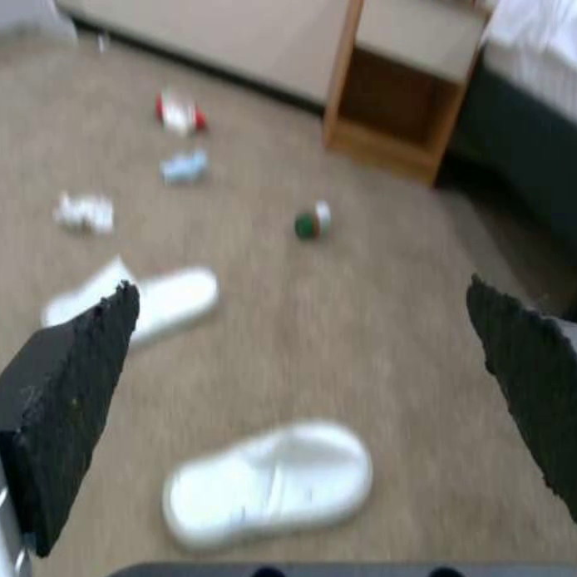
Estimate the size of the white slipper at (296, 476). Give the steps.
Real size ≈ 26.1 cm
Edge pixels: (163, 504), (371, 461)
Size in pixels = sqrt((371 - 163)^2 + (504 - 461)^2) = 212 px
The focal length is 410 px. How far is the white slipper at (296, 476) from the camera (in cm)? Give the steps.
Depth = focal length * real size / size in pixels = 410 * 26.1 / 212 = 50.5 cm
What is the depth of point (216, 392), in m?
0.577
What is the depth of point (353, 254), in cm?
96.0
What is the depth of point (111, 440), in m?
0.488
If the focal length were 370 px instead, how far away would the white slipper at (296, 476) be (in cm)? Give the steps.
Depth = focal length * real size / size in pixels = 370 * 26.1 / 212 = 45.6 cm
